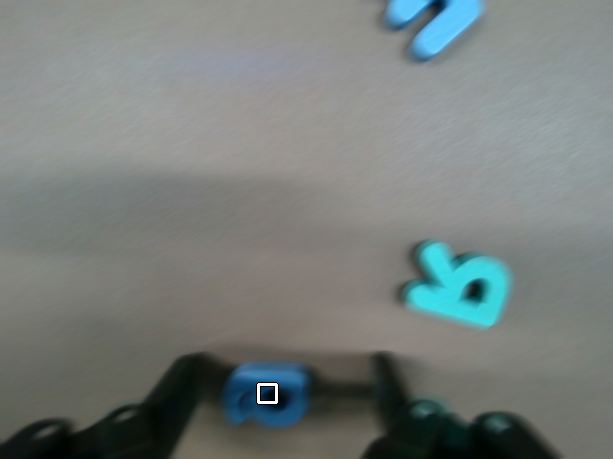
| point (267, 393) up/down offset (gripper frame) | Down: 0.5 cm. |
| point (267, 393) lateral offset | Left: 0.6 cm. |
